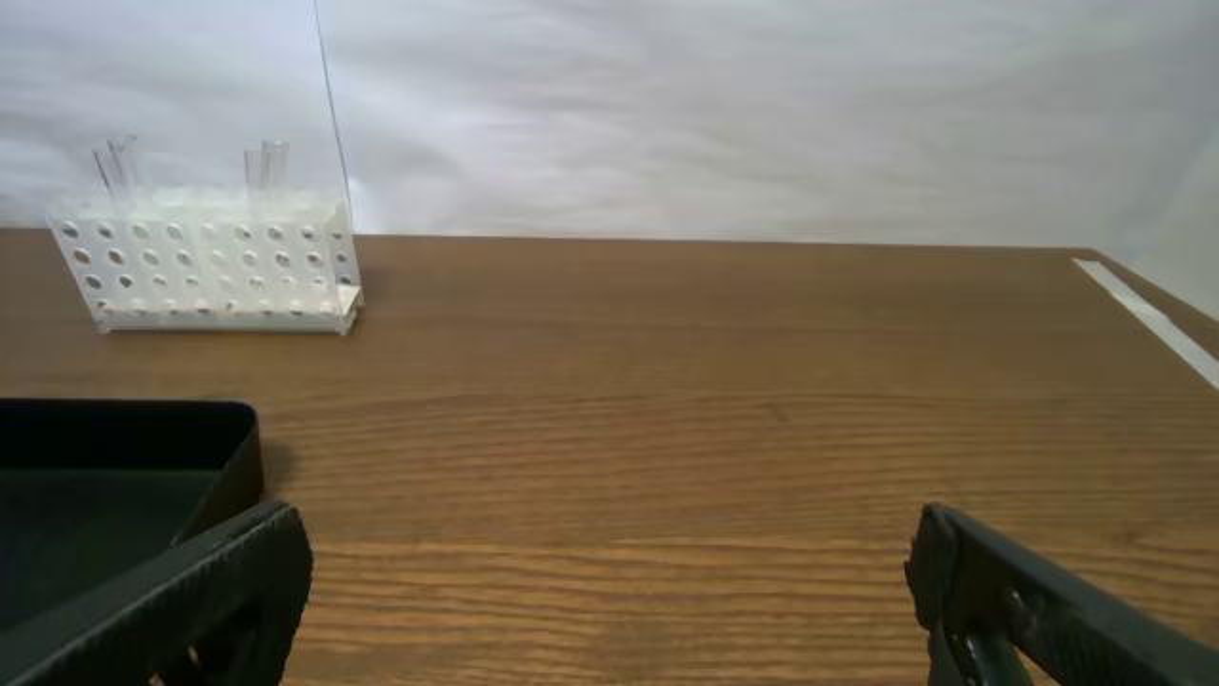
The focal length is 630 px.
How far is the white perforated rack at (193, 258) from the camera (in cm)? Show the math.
True span: about 18.9 cm
Edge pixels: (65, 258), (354, 260)
Span in pixels = sqrt((354 - 65)^2 + (260 - 258)^2) = 289 px
Distance = focal length * true span / span in pixels = 630 * 18.9 / 289 = 41.2 cm
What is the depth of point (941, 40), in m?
0.541
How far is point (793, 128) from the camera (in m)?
0.579
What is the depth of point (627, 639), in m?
0.268
